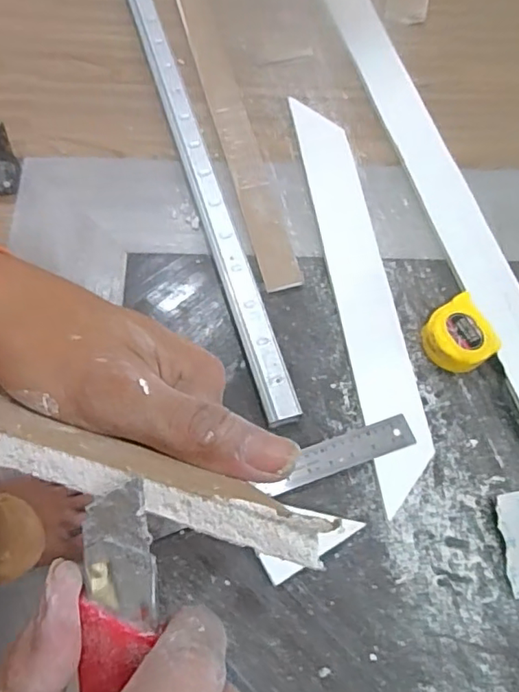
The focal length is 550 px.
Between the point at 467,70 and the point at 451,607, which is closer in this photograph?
the point at 451,607

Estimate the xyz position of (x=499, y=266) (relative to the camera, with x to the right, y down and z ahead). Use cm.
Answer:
(31.2, -10.2, 73.8)

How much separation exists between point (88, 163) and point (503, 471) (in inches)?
26.65

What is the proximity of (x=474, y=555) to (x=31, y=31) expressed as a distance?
0.992 meters

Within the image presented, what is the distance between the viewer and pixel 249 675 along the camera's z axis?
0.528 meters

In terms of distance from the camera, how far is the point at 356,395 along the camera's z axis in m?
0.659

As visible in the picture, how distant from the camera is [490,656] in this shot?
55.5cm

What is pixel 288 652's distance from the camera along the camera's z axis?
539mm

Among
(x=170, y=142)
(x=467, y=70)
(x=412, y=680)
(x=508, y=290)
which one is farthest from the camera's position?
(x=467, y=70)

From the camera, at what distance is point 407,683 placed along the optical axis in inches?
21.18

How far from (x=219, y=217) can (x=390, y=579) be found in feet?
1.573

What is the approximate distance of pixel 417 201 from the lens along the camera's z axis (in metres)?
0.792

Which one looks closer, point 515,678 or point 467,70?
point 515,678

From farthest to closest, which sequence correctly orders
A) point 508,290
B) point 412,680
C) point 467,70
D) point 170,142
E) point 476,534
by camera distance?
1. point 467,70
2. point 170,142
3. point 508,290
4. point 476,534
5. point 412,680

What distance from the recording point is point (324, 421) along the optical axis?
640mm

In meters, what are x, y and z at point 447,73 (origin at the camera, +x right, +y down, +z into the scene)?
(0.301, -0.438, 0.914)

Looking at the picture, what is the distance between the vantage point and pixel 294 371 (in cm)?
67.0

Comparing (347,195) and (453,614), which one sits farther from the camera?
(347,195)

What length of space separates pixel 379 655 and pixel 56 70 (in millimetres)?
905

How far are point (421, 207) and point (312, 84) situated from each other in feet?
0.872

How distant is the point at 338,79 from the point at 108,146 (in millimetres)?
376

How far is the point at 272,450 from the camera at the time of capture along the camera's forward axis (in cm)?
17.3

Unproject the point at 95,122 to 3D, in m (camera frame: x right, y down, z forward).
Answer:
(-0.244, -0.329, 0.810)
